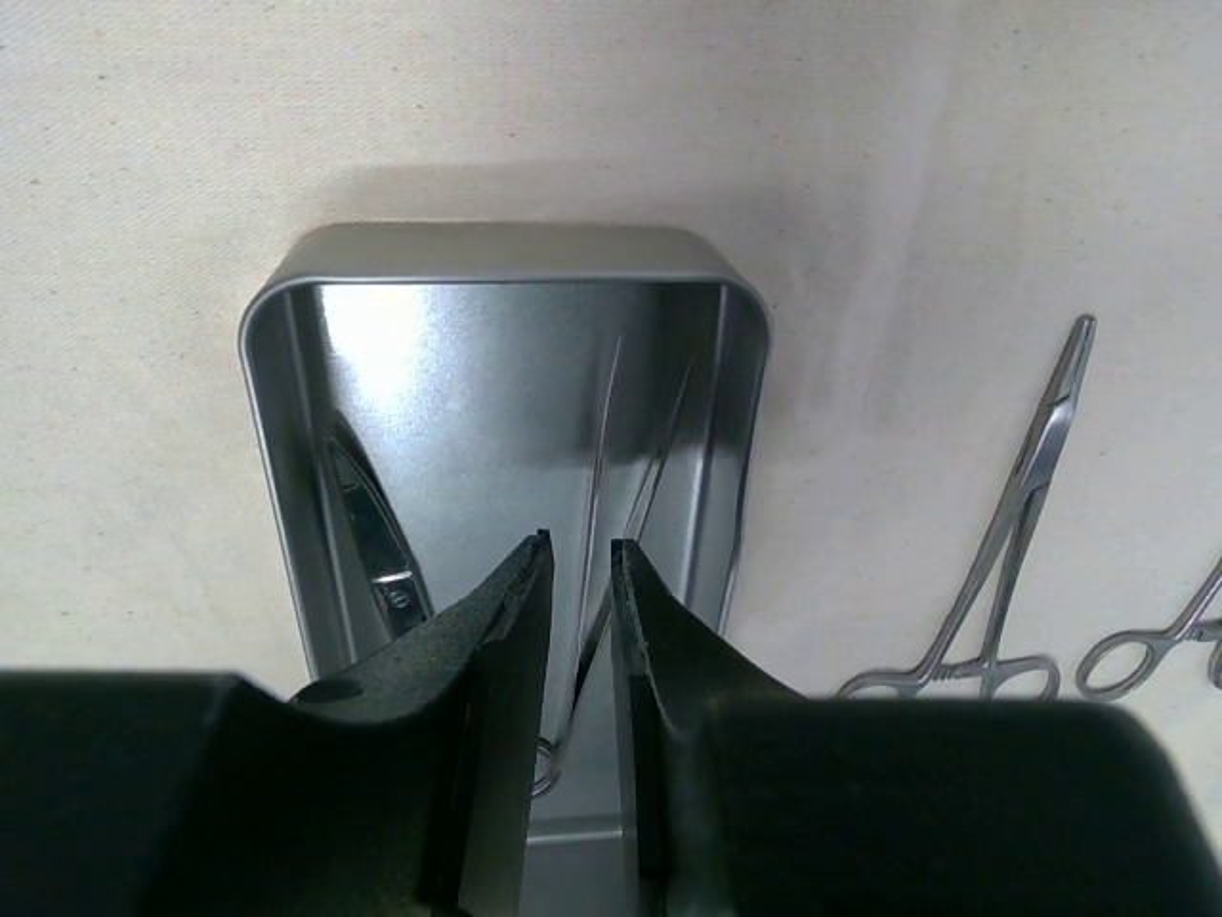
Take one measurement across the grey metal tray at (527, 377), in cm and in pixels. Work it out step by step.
True size ≈ 9.9 cm
Opposite edges: (268, 475), (743, 486)
Size in pixels = √((743 − 268)² + (486 − 475)²) = 475 px
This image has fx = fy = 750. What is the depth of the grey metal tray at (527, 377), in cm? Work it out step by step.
Distance from the camera = focal length × true size ÷ size in pixels = 750 × 9.9 ÷ 475 = 15.6 cm
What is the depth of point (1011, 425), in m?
0.180
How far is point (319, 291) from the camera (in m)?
0.142
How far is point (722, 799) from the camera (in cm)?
3.1
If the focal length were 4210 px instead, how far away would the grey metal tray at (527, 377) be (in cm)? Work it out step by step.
Distance from the camera = focal length × true size ÷ size in pixels = 4210 × 9.9 ÷ 475 = 87.7 cm
